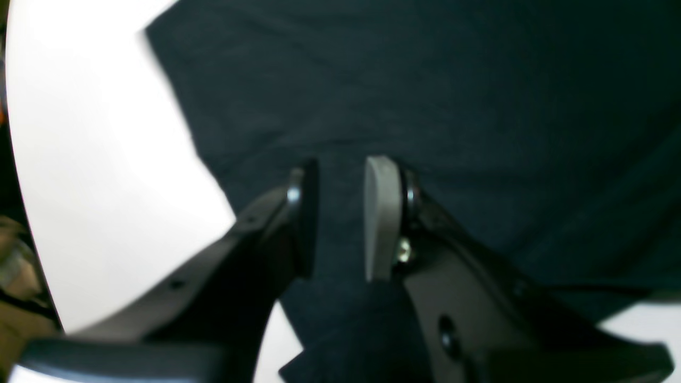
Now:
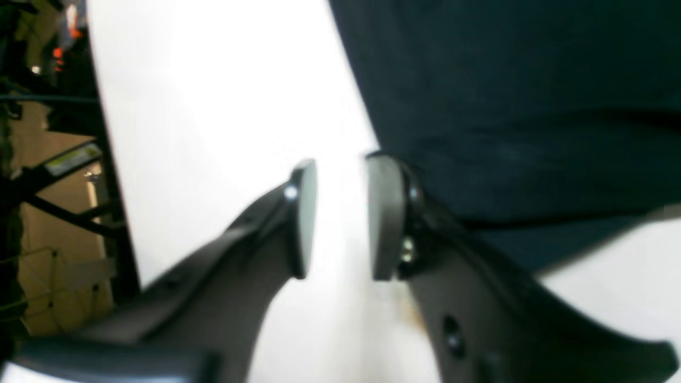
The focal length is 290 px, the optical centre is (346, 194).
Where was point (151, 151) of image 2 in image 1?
[79, 265]
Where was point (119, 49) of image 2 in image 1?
[36, 165]
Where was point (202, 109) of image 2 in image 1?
[127, 229]
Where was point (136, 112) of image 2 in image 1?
[60, 227]
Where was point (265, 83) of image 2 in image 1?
[182, 209]
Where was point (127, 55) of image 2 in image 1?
[45, 172]
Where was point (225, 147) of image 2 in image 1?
[151, 263]
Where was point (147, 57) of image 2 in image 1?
[66, 177]
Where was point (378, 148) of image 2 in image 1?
hidden
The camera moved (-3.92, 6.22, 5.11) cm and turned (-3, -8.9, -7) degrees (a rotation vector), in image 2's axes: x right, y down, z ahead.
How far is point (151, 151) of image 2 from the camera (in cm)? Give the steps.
Match in image 1: (79, 265)
Lens distortion: small
Corrected for the turn = (79, 265) rotated by (3, 8.9, 7) degrees = (149, 216)
Shift in y = 216 - 151 = 65 px
Pixels from centre = 216 - 194 = 22 px
Depth = (focal length × move down - pixels from centre × move ahead) / shift = (290 × 6.22 - 22 × 5.11) / 65 = (1803.8 - 112.42) / 65 = 1691.38 / 65 = 26.0 cm
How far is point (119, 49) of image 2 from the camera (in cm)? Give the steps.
Match in image 1: (36, 165)
Lens distortion: too large to triangulate
Depth by eye ≈ 28.1 cm
